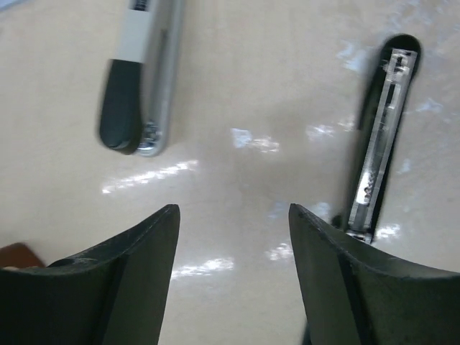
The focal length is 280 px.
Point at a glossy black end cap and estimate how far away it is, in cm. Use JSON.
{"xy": [120, 125], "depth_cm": 19.7}
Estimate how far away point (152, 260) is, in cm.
10.3
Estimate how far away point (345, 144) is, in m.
0.229
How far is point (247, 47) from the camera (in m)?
0.233
